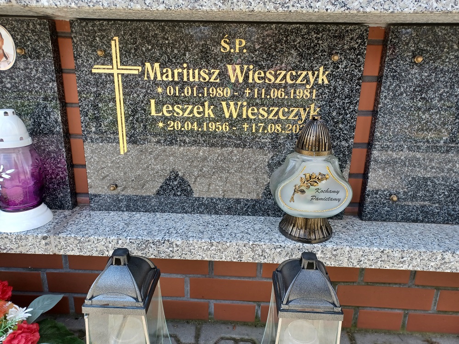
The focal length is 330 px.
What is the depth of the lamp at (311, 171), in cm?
69.0
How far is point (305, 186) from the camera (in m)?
0.634
